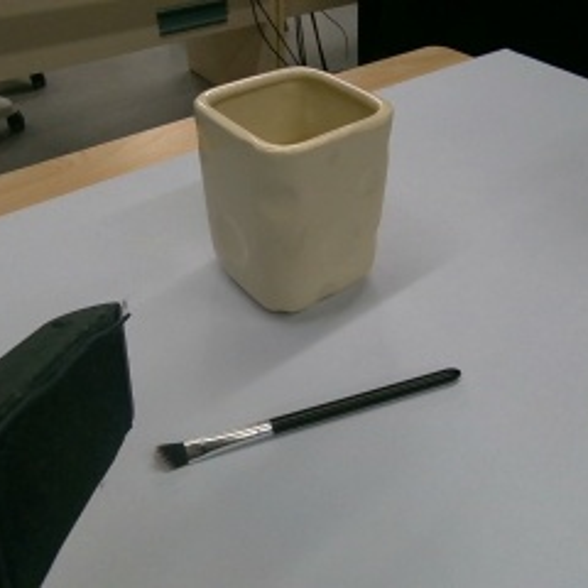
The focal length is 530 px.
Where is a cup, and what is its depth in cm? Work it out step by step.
Position in the image: (292, 128)
Edge pixels: (288, 70), (314, 301)
Span in the image = √((314 − 288)² + (301 − 70)²) = 232 px
Actual span ≈ 12.9 cm
Distance = focal length × actual span ÷ span in the image = 530 × 12.9 ÷ 232 = 29.5 cm
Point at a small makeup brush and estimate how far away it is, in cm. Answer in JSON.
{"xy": [177, 454], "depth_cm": 23.8}
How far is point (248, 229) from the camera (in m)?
0.266
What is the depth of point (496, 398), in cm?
26.8
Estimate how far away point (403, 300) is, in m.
0.319
